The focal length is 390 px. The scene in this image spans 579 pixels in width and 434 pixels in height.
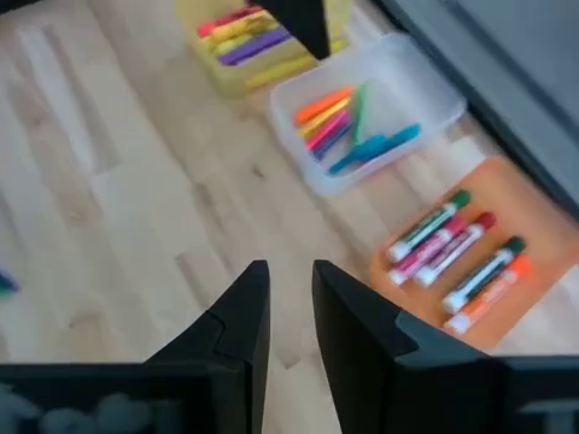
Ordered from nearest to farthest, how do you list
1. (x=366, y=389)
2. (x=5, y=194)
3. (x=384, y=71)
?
(x=366, y=389) < (x=5, y=194) < (x=384, y=71)

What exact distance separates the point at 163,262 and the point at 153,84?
0.746 ft

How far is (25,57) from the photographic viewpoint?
472mm

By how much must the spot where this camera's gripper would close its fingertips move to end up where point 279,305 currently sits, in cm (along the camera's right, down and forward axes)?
(-1.4, 7.3, 29.5)

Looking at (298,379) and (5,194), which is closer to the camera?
(298,379)

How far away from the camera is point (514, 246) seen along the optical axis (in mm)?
438

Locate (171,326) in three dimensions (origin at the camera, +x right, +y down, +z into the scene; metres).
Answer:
(-0.117, 0.108, 0.384)

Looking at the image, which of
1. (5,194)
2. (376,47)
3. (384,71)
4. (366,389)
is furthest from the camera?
(384,71)

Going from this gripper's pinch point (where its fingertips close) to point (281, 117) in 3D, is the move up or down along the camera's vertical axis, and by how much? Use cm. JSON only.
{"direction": "up", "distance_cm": 12.3}

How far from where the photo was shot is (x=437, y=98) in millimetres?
473

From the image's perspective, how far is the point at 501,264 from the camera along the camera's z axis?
428mm

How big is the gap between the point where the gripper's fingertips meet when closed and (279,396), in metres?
0.307

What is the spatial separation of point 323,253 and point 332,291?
33.8 centimetres

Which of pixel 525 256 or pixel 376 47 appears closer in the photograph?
pixel 525 256

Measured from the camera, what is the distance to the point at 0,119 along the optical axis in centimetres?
43.8

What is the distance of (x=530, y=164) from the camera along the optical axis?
0.476m

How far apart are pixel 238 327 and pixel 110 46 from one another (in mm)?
534

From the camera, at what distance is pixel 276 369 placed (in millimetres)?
383

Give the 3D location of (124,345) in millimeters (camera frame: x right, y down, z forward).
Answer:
(-160, 125, 373)

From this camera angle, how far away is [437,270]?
1.371 feet

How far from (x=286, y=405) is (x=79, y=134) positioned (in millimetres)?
374

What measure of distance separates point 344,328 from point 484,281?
1.259ft

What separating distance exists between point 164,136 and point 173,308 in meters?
0.200

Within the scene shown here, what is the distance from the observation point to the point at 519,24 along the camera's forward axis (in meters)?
1.800

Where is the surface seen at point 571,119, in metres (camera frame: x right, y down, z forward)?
(1.121, -0.388, 1.642)

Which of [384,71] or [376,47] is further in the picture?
[384,71]

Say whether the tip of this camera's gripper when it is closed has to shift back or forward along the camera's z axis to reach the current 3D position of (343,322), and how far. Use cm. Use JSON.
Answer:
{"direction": "back", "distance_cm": 2.3}
